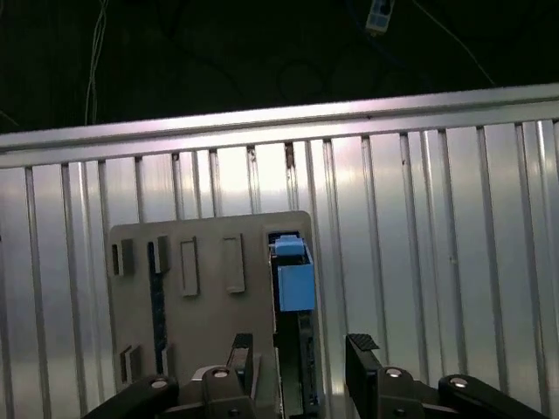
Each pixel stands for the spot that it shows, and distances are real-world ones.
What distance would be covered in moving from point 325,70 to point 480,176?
956 mm

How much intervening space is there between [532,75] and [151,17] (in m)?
1.348

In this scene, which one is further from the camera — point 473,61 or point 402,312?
point 473,61

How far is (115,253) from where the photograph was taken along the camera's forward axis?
1.100 ft

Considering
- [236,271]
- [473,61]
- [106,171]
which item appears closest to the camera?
[236,271]

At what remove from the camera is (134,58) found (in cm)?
121.5

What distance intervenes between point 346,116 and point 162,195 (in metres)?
0.210

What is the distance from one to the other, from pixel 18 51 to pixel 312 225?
1.446 metres

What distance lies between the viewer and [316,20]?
3.918ft

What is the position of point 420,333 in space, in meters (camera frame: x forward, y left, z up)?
(0.357, -0.148, -0.123)

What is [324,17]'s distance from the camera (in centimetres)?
119.3

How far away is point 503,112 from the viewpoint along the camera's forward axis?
0.355 metres

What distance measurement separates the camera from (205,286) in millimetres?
350

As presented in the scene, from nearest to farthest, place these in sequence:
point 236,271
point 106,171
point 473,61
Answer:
point 236,271, point 106,171, point 473,61

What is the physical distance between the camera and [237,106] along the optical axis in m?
1.201

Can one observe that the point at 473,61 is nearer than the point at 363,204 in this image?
No

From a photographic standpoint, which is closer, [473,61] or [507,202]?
[507,202]

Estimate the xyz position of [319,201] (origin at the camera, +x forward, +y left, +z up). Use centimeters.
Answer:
(35.9, -4.3, 1.4)

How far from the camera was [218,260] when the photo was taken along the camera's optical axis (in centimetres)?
34.9

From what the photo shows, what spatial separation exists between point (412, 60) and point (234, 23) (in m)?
0.634

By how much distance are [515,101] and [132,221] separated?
418mm

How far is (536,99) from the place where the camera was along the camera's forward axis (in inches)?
13.95

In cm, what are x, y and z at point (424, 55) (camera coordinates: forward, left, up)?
(118.9, -50.6, 55.2)
